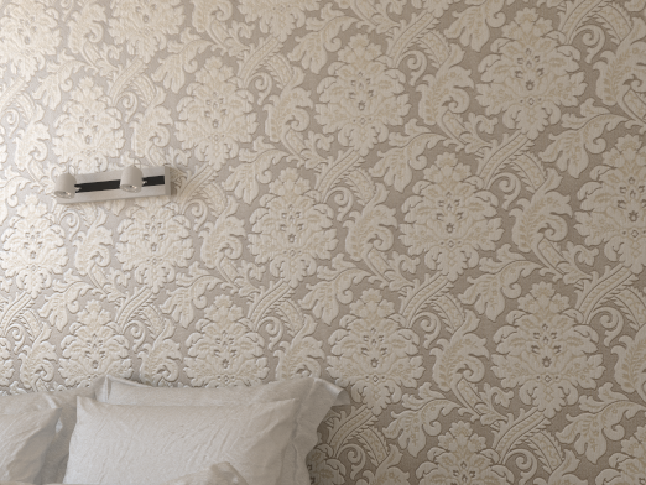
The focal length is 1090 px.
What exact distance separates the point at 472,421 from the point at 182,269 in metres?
0.78

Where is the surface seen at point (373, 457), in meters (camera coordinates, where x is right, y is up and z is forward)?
(0.11, -0.47, 2.45)

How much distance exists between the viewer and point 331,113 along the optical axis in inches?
98.9

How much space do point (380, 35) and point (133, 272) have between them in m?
0.84

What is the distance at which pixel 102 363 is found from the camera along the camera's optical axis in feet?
8.94

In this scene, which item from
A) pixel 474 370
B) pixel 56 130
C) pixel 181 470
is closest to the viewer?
pixel 181 470

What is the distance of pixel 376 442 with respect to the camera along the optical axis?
2.45 metres

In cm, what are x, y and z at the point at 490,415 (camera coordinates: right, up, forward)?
(35, -36, 236)

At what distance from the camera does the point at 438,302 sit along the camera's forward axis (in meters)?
2.41

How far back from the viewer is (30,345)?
2.81 m

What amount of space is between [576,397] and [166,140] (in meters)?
1.13

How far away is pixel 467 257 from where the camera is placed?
7.83 ft

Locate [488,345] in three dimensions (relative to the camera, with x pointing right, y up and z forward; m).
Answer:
(0.35, -0.22, 2.36)

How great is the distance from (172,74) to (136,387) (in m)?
0.77

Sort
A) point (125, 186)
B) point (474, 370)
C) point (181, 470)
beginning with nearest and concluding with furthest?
point (181, 470)
point (474, 370)
point (125, 186)

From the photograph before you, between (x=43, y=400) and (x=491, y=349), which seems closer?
(x=491, y=349)

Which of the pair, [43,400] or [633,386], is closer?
[633,386]

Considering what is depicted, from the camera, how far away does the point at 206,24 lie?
2641 mm

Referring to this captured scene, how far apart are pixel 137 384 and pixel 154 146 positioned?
59 cm

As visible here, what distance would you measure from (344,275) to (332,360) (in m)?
0.20

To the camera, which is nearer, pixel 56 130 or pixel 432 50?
pixel 432 50

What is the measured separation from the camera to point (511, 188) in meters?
2.36

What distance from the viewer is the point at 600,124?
7.52 feet
